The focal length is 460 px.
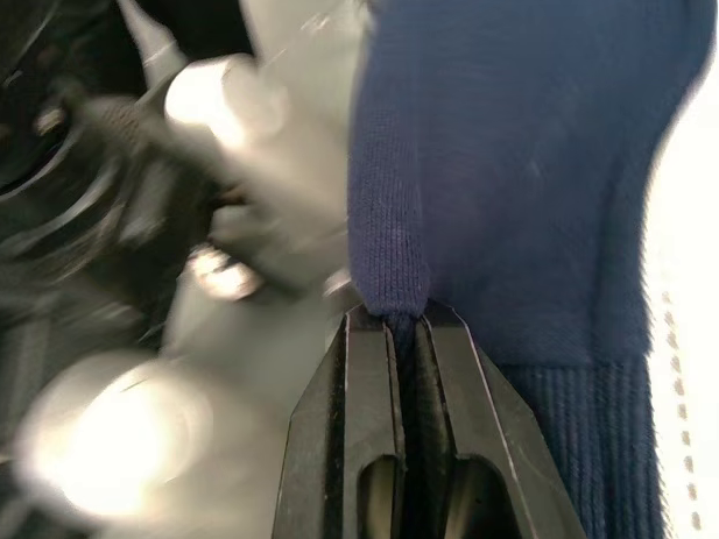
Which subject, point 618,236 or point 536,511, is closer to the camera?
point 536,511

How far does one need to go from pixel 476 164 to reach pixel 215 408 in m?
0.219

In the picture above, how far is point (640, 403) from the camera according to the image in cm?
7.9

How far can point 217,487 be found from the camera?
26.0 centimetres

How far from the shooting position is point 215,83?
1.058 feet

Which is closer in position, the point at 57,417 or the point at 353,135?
the point at 353,135

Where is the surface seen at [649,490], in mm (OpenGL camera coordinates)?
(47, -36, -75)

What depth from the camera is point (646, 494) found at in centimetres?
7.4

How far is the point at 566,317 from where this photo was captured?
3.50 inches

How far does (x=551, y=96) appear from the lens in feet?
0.370

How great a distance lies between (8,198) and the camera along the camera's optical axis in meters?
0.204

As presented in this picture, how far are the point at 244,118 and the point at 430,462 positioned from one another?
317 millimetres

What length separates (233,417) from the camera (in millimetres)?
275

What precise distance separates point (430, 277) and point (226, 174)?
0.974 feet

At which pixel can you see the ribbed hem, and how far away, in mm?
(591, 448), 77 mm

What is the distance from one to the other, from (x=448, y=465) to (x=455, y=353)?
1.7 centimetres

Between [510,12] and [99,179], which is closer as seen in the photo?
[510,12]

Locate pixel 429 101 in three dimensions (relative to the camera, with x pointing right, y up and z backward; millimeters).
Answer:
(17, 41, -113)
